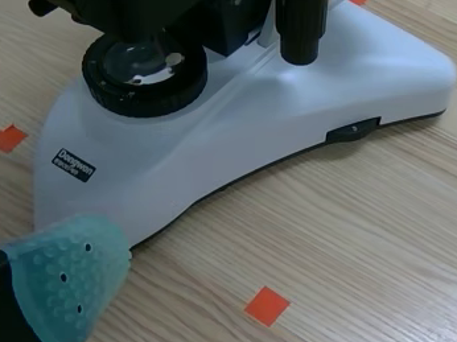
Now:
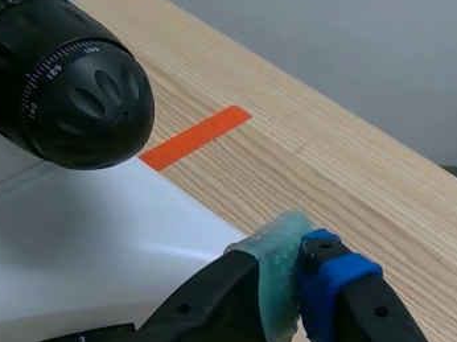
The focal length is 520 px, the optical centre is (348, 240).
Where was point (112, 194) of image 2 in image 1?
[357, 28]
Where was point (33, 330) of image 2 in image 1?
[332, 120]
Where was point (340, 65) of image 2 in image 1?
out of view
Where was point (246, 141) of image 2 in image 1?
[387, 2]
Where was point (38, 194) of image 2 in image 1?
hidden
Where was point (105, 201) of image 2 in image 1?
[355, 32]
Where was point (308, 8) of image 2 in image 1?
out of view
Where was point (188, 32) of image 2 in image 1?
out of view
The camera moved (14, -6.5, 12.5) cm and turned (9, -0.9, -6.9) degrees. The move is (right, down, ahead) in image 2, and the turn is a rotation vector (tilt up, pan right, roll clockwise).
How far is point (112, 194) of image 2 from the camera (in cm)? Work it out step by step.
In image 1: (357, 28)
Lens distortion: small
Corrected for the turn = (357, 28) rotated by (-9, 0.9, 6.9) degrees = (384, 121)
Parallax in x = 384 - 112 = 272 px
Pixels from centre = 384 - 348 = 36 px
Depth = (focal length × move right - pixels from centre × move ahead) / parallax = (520 × 14 - 36 × 12.5) / 272 = (7280 - 450) / 272 = 6830 / 272 = 25.1 cm
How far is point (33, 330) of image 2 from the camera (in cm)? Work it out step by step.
In image 1: (332, 120)
Lens distortion: small
Corrected for the turn = (332, 120) rotated by (-9, 0.9, 6.9) degrees = (350, 203)
Parallax in x = 350 - 33 = 317 px
Pixels from centre = 350 - 348 = 2 px
Depth = (focal length × move right - pixels from centre × move ahead) / parallax = (520 × 14 - 2 × 12.5) / 317 = (7280 - 25) / 317 = 7255 / 317 = 22.9 cm
